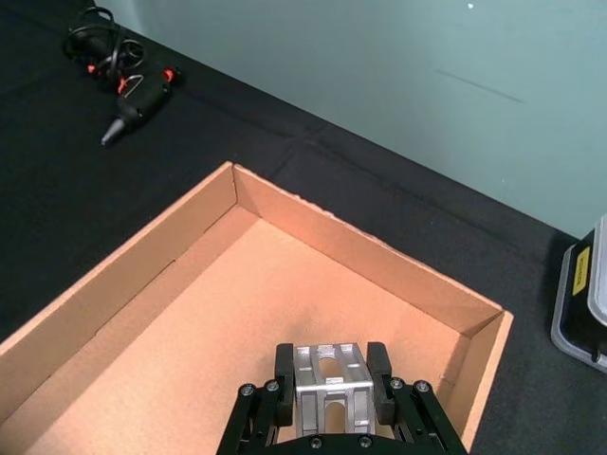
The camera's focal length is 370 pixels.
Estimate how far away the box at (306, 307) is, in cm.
19.6
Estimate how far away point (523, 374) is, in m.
0.224
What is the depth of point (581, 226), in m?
0.562
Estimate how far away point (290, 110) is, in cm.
36.8
